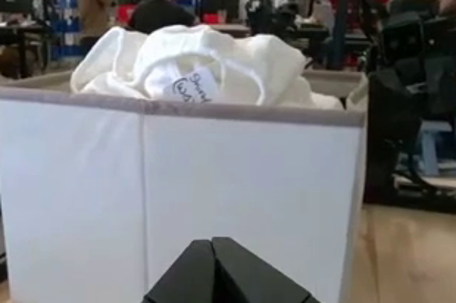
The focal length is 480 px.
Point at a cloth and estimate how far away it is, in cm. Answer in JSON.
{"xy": [187, 63], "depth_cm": 37.5}
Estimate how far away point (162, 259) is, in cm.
36.9
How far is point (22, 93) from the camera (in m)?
0.371
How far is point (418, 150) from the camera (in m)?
0.729
